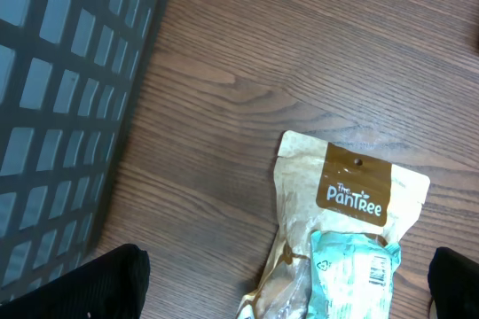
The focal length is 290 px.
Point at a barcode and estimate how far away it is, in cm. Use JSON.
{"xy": [377, 274], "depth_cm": 23.6}
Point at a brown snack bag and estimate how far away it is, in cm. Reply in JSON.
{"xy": [346, 193], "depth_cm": 25.8}
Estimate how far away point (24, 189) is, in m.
0.159
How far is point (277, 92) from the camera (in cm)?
28.7
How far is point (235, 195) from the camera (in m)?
0.291
